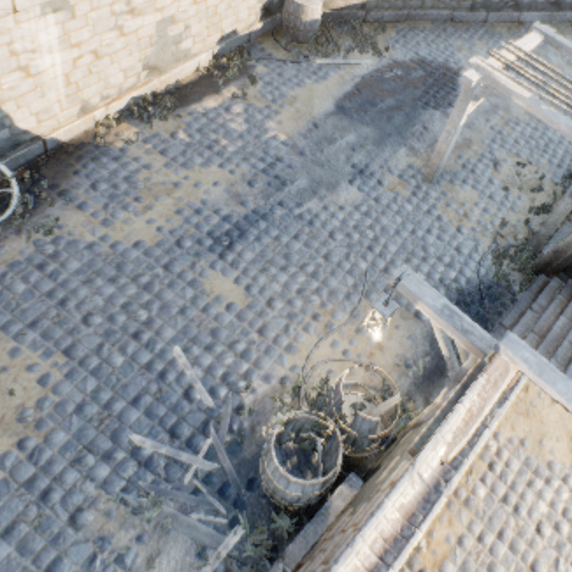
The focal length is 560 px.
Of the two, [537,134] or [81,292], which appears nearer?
[81,292]

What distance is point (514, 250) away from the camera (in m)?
11.4

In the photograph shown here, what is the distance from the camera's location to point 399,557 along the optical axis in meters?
4.75

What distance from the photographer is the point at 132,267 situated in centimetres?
996

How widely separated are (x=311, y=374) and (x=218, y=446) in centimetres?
176

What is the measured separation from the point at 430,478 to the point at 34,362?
613 cm

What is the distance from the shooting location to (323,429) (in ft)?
28.5

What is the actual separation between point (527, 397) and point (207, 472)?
14.9ft

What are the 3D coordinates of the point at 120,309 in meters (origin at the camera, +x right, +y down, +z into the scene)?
(-2.55, 0.31, 9.50)

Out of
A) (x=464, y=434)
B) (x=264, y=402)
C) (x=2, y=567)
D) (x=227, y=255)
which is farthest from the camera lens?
(x=227, y=255)

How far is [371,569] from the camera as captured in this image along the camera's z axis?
474cm

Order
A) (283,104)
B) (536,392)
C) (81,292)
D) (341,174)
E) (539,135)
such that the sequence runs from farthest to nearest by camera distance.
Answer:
(539,135) → (283,104) → (341,174) → (81,292) → (536,392)

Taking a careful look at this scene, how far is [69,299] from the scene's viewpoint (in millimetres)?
9499

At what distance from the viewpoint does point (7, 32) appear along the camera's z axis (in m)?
8.93

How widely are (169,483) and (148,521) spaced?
50 cm

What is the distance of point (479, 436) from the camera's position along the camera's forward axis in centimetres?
544

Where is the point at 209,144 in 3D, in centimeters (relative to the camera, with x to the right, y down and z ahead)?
(-156, -300, 1187)

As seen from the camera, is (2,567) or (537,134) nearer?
(2,567)

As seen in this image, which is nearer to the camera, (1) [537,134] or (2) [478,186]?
(2) [478,186]

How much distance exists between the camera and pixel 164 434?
28.0 feet

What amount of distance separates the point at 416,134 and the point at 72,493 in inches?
393

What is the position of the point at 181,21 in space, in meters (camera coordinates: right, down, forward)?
(-2.21, -5.68, 11.86)

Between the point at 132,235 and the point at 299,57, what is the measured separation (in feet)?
22.6
